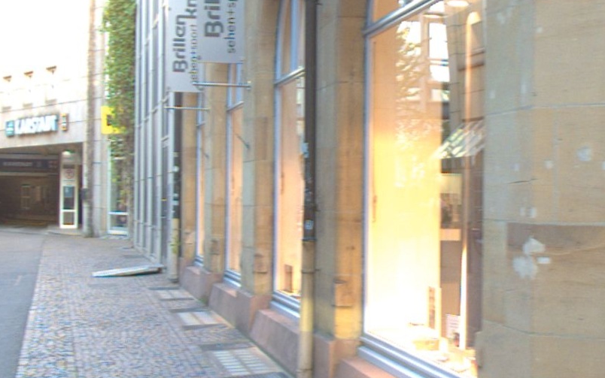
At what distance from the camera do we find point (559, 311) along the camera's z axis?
4.77 m

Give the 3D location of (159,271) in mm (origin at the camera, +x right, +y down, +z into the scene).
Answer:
(-2714, 1500, 23349)

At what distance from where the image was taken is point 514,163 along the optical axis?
5.17 metres

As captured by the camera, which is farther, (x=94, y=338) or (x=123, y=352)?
(x=94, y=338)

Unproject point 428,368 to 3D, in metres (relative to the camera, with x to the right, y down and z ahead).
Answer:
(0.74, 1.00, 7.08)

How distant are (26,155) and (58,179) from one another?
334 centimetres

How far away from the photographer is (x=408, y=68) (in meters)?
8.74

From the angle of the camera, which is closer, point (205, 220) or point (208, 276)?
point (208, 276)

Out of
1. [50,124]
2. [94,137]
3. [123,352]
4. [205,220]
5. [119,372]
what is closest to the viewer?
[119,372]

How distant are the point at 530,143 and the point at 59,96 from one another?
4271 centimetres

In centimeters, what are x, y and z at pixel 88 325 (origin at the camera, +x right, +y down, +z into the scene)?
(-249, 151, 1430)

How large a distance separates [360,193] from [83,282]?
13433 mm

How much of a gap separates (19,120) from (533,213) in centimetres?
4621

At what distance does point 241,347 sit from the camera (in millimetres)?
11833

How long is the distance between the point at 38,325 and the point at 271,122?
4087 mm

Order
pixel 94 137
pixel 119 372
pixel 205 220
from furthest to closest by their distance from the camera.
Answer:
pixel 94 137 > pixel 205 220 > pixel 119 372

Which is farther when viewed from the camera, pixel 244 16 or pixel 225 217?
pixel 225 217

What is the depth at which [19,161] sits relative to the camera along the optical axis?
185 feet

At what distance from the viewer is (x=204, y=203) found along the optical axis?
20049 millimetres

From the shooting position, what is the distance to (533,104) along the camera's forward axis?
4.97 meters

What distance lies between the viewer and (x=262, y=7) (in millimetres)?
12294

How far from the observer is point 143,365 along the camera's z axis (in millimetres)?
10832

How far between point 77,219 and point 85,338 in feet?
121
